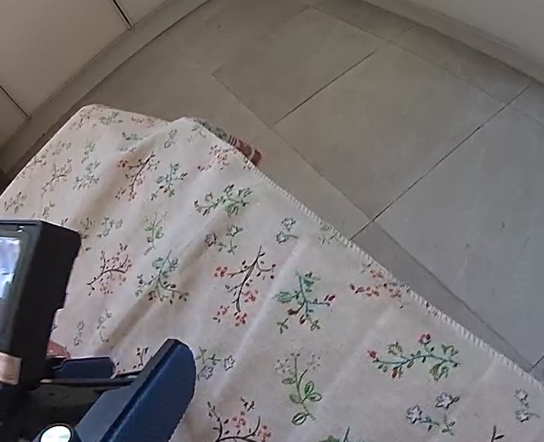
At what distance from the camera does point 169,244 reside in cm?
36.3

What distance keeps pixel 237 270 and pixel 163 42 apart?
3.582 ft

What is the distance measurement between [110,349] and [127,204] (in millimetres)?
150

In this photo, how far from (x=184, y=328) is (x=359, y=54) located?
0.69 metres

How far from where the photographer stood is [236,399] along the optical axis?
10.80 inches

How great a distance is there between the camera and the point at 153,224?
39.2 cm

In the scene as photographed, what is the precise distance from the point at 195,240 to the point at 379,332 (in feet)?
0.55

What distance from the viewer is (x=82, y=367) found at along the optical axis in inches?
10.63

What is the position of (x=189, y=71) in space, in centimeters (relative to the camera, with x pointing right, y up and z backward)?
(-21.8, 36.6, -105.0)

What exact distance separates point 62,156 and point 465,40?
688 millimetres

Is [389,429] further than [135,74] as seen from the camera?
No

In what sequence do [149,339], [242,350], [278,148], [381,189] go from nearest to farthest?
[242,350]
[149,339]
[381,189]
[278,148]

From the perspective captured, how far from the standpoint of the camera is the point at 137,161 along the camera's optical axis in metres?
0.45

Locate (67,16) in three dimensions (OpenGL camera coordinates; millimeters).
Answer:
(-600, 549, -1043)

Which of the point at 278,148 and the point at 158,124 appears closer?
the point at 158,124

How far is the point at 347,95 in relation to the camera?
767 millimetres

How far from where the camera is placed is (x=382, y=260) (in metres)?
0.57

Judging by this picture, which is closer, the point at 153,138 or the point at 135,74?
the point at 153,138

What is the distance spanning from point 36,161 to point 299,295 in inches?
18.20

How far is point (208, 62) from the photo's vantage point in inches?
40.84

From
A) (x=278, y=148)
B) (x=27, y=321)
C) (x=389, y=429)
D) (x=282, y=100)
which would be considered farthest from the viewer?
(x=282, y=100)

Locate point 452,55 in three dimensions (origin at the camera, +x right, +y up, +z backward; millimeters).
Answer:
(319, 308, -721)

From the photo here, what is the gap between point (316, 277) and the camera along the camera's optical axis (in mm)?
291
